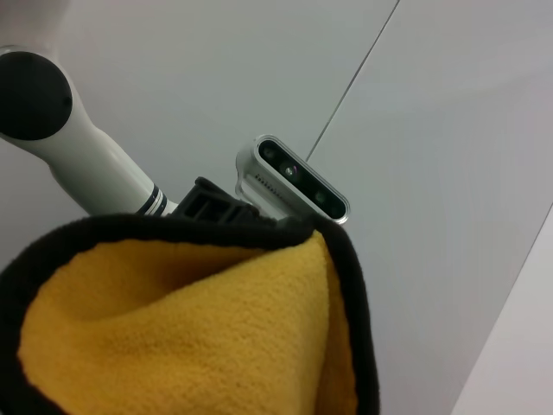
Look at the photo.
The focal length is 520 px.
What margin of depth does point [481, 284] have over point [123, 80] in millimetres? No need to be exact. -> Around 194mm
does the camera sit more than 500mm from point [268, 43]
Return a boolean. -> True
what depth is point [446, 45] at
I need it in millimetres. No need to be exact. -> Around 805mm
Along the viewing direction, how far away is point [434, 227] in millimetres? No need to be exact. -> Around 825mm
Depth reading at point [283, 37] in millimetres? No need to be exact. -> Around 727mm
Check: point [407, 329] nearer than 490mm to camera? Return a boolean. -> False
